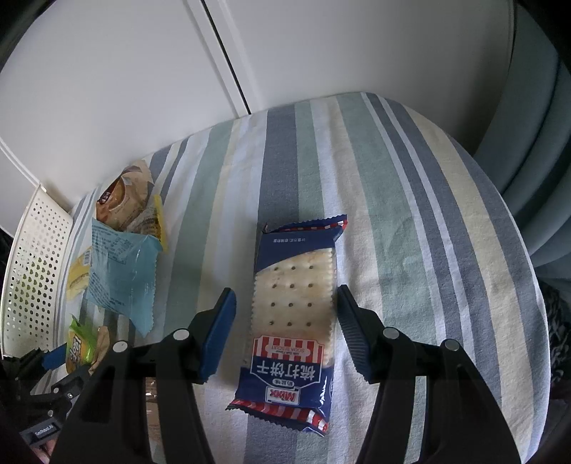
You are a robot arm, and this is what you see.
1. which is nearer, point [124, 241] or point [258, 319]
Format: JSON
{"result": "point [258, 319]"}
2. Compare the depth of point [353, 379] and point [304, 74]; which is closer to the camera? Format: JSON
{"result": "point [353, 379]"}
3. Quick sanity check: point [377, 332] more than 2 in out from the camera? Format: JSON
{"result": true}
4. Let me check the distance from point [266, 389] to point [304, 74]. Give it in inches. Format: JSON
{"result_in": 10}
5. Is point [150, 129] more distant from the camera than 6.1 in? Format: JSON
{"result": true}
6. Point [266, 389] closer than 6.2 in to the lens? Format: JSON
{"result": true}
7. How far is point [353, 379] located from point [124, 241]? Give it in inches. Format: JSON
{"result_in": 7}
